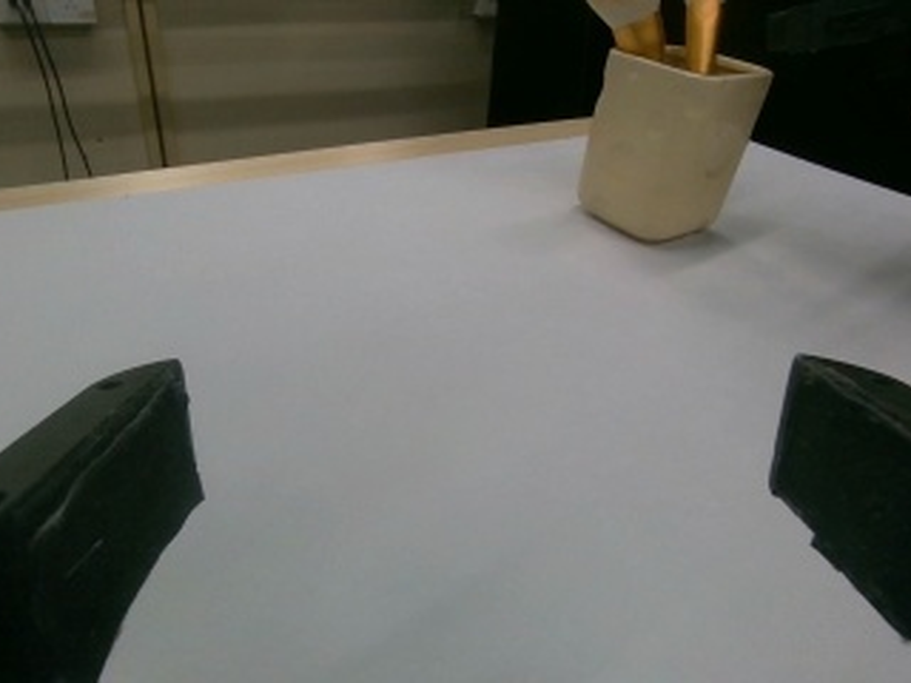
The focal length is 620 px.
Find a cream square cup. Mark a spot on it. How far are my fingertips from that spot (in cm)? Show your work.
Where the fingertips would meet: at (474, 383), depth ~ 11.4 cm
Cream square cup: at (676, 115), depth ~ 36.5 cm
Ahead = object depth - fingertip depth = 36.5 - 11.4 = 25.1 cm
Right of the fingertips ~ 14.1 cm
Down from the fingertips ~ -14.2 cm
Total distance = sqrt(ahead**2 + right**2 + down**2) = sqrt(25.1**2 + 14.1**2 + (-14.2)**2) = 32.1 cm
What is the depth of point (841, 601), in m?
0.202
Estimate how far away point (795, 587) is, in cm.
20.5
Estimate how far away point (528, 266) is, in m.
0.375
